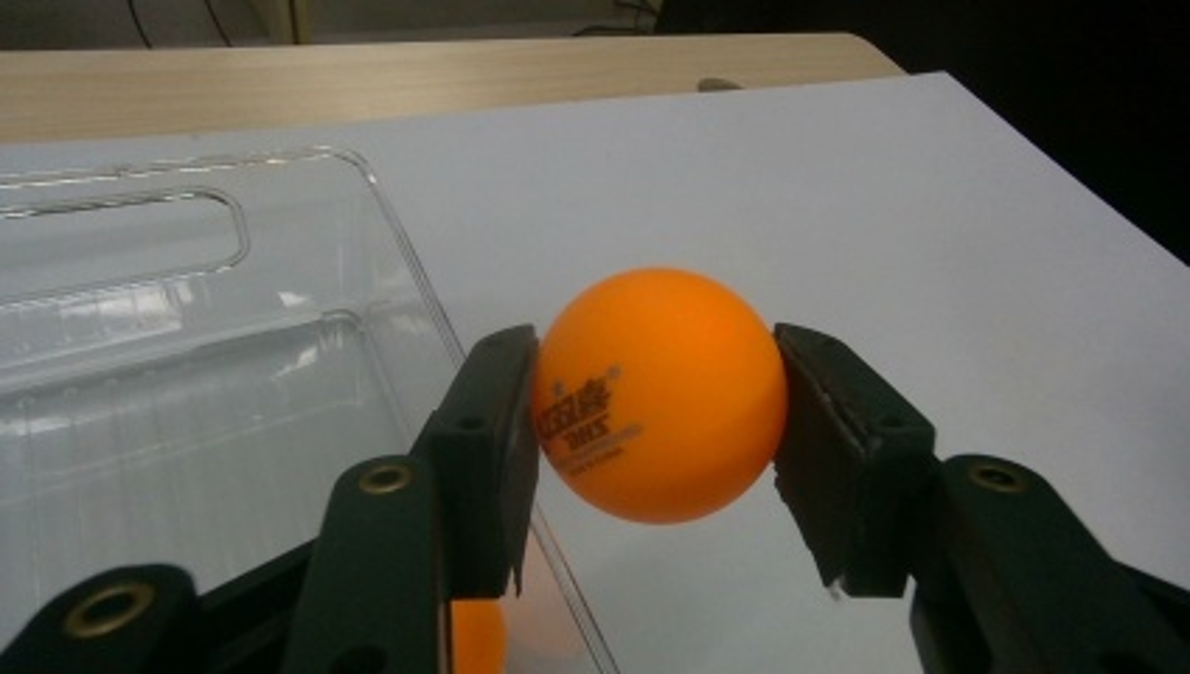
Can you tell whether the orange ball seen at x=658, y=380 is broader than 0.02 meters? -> Yes
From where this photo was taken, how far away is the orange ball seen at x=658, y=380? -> About 7.0 centimeters from the camera.
